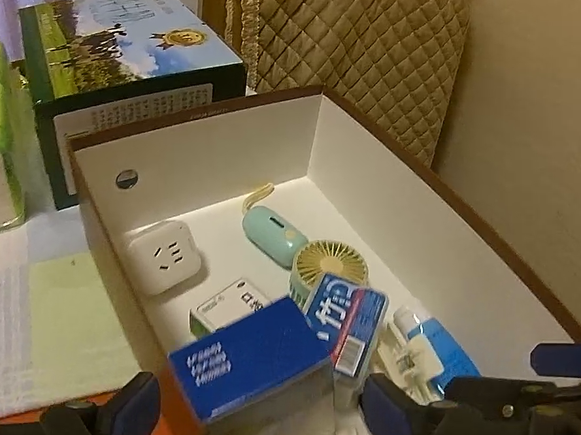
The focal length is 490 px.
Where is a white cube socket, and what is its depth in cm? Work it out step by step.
Position in the image: (165, 255)
Edge pixels: (149, 225), (175, 287)
Size in pixels = sqrt((175 - 149)^2 + (287 - 225)^2) = 67 px
True size ≈ 5.3 cm
Distance = focal length * true size / size in pixels = 490 * 5.3 / 67 = 38.8 cm
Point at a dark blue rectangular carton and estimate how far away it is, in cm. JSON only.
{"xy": [252, 371], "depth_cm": 20.4}
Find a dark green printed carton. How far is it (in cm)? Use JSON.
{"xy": [134, 64], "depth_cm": 40.6}
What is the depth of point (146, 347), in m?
0.277
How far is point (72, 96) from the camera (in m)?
0.369
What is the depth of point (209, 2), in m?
0.588
